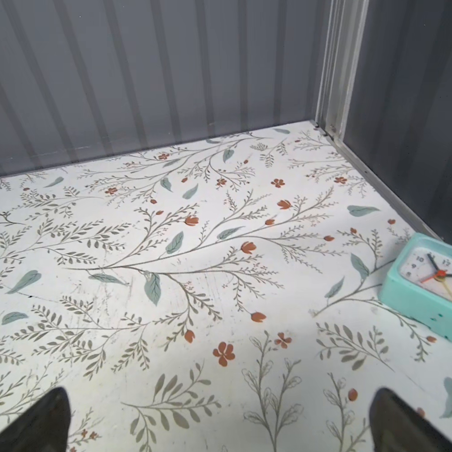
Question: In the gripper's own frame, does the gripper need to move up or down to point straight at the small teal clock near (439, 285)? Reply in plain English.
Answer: The gripper should go down.

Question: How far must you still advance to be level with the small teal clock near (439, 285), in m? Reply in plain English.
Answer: 0.127 m in the pointing direction.

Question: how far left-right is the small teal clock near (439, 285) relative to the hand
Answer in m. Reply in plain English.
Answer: About 0.161 m right, I think.

